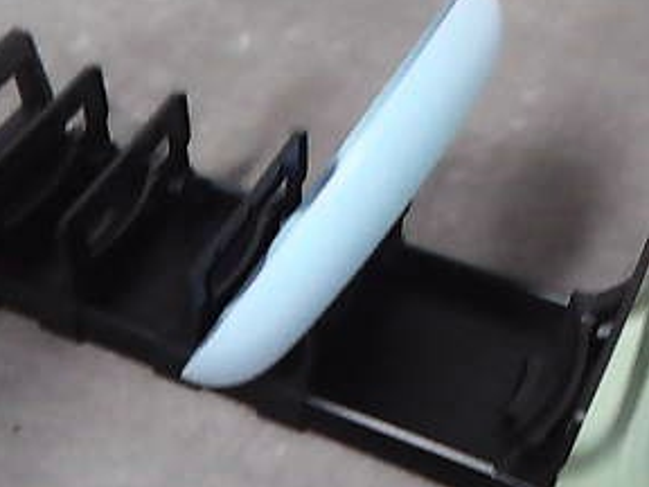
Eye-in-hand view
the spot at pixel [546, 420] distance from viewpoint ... 0.419 meters
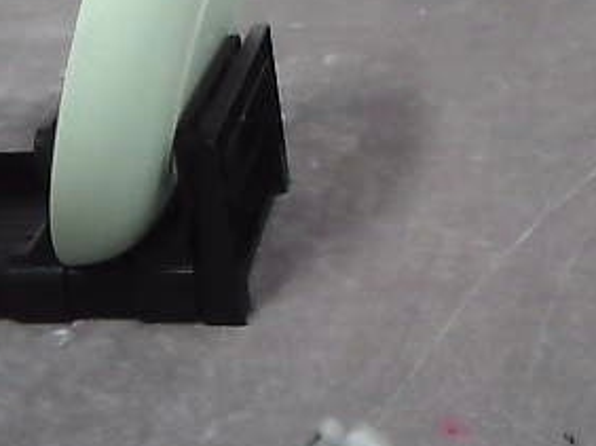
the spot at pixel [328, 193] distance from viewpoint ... 0.449 meters
